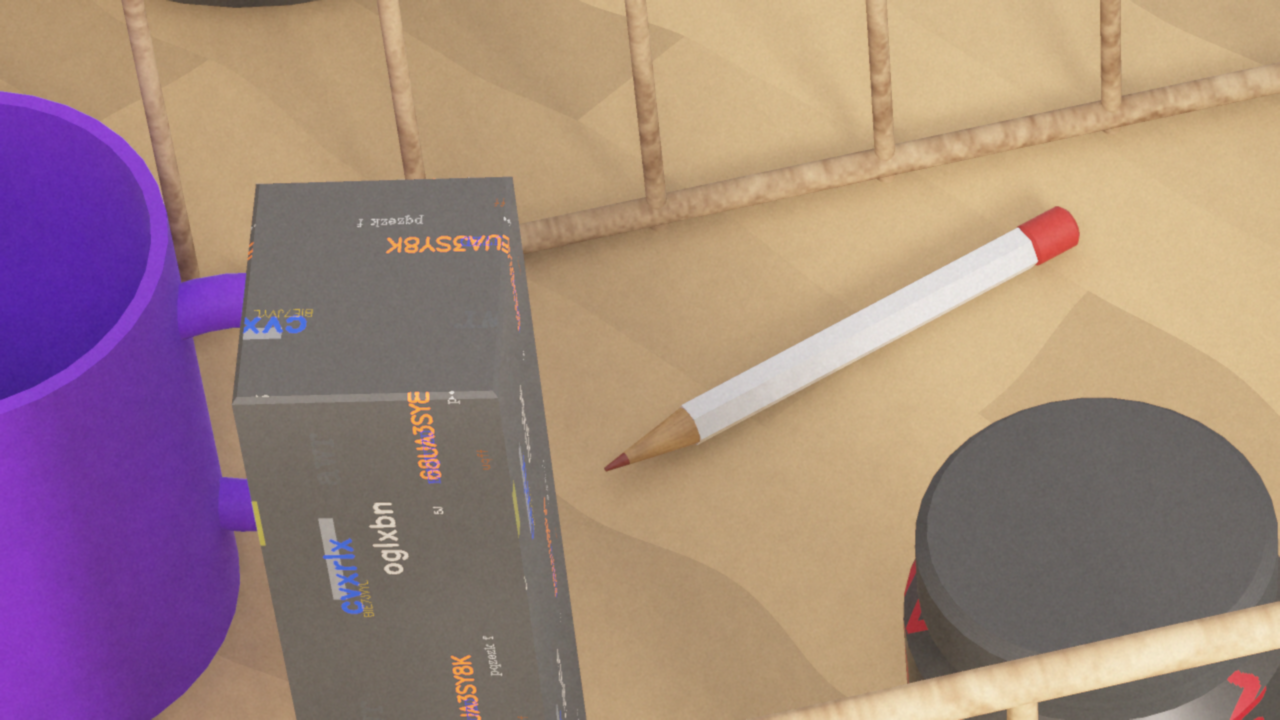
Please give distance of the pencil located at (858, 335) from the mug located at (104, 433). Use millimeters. 169 mm.
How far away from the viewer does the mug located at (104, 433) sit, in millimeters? 919 mm.
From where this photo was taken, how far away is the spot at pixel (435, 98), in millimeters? 1079 mm.
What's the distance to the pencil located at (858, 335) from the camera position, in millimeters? 1016 mm.
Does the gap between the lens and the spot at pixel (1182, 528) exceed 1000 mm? Nope.
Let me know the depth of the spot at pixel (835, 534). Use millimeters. 994 mm.
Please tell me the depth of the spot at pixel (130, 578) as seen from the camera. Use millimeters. 947 mm.
